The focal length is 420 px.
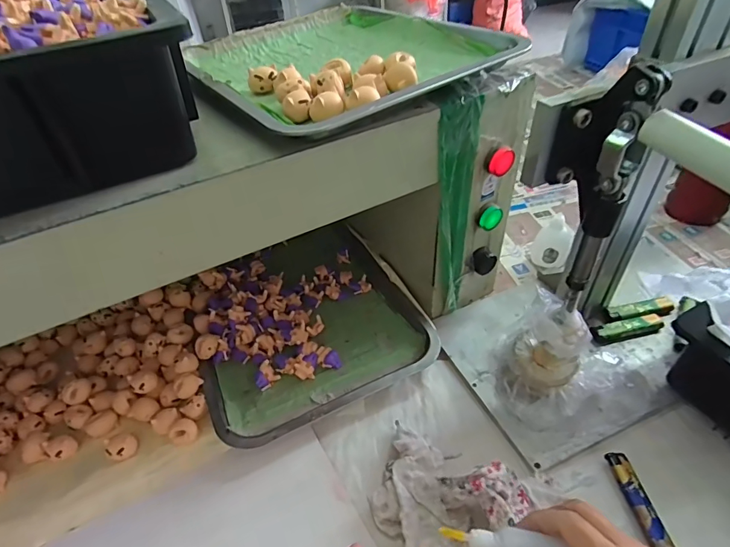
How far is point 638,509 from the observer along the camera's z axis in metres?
0.369

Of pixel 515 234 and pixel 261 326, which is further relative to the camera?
pixel 515 234

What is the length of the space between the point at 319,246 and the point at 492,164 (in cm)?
30.8

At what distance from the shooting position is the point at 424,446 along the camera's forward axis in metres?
0.412

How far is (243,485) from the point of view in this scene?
1.329 ft

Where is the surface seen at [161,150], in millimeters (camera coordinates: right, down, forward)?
(-147, -89, 297)

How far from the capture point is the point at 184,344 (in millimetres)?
484

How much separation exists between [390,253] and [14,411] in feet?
1.552

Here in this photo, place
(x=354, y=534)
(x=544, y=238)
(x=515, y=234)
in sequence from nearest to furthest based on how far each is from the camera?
(x=354, y=534)
(x=544, y=238)
(x=515, y=234)

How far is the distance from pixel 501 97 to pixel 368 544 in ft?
1.338

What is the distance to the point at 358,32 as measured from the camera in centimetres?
53.0

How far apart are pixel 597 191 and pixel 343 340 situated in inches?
12.52

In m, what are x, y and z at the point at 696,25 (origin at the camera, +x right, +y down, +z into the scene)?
(0.228, -0.172, 0.302)

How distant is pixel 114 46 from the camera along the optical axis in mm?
244

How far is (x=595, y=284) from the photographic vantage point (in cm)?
47.4

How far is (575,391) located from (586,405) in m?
0.026

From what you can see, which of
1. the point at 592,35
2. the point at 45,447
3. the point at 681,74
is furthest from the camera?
the point at 592,35

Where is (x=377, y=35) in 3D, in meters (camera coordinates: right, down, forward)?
(0.014, -0.291, 0.514)

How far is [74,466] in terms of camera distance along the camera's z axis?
0.414 metres

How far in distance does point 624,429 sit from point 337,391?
0.287 metres

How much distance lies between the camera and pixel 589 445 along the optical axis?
412mm

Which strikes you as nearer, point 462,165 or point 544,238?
point 462,165

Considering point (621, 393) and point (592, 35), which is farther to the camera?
point (592, 35)
